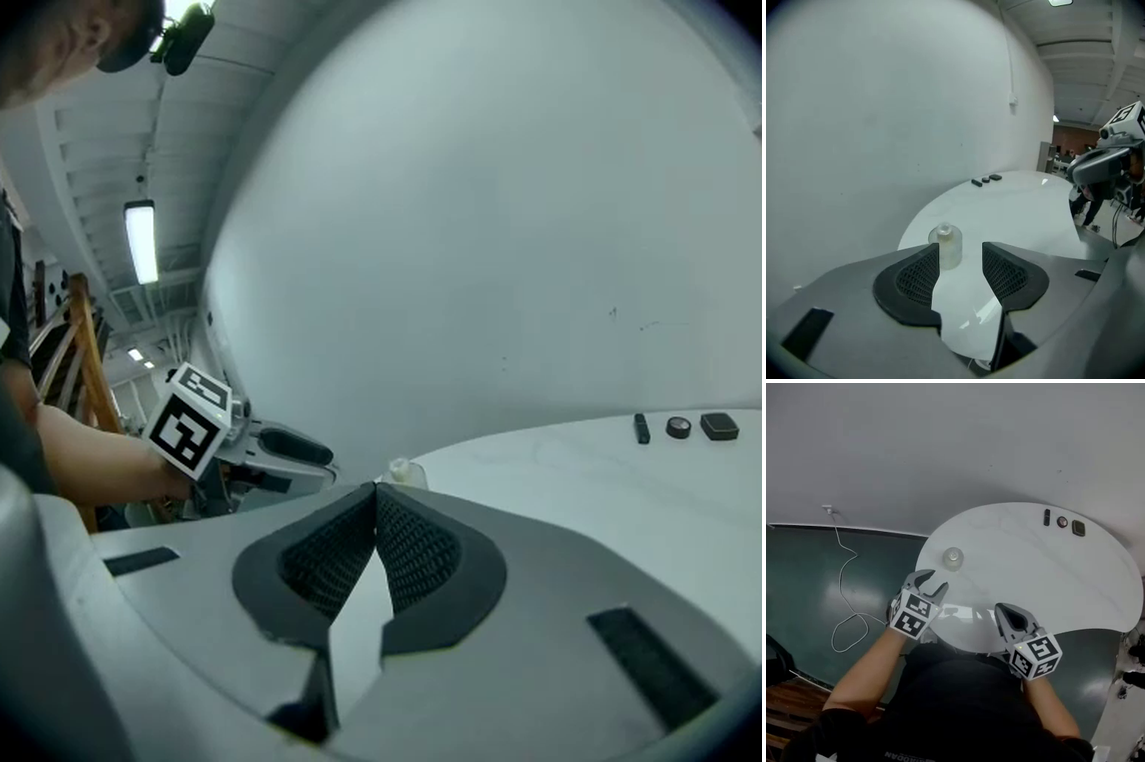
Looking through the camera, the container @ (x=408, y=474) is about 12.0 inches away.
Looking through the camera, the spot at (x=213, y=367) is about 113.7 inches away.
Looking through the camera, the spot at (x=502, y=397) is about 20.3 inches away.
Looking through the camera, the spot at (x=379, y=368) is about 29.7 inches away.
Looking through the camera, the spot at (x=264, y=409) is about 72.1 inches away.
